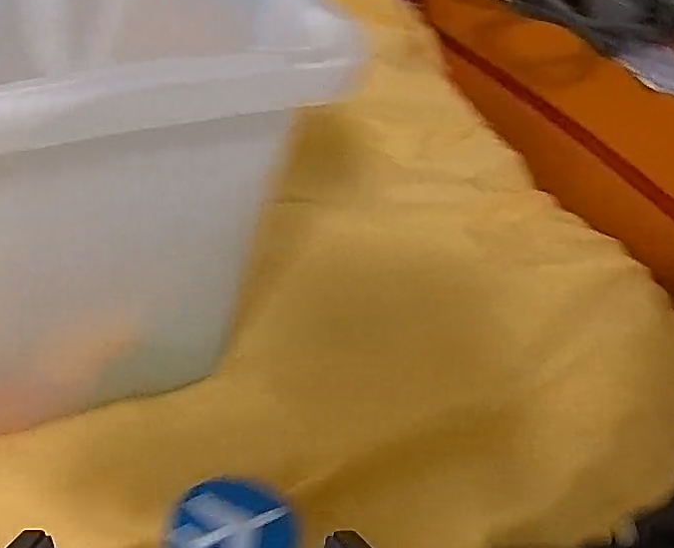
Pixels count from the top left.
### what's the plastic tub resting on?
a yellow cloth

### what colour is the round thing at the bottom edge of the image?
blue with white markings

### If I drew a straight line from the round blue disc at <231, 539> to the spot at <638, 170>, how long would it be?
~11.0 in

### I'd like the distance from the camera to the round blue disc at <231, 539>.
~7.6 in

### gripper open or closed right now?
open

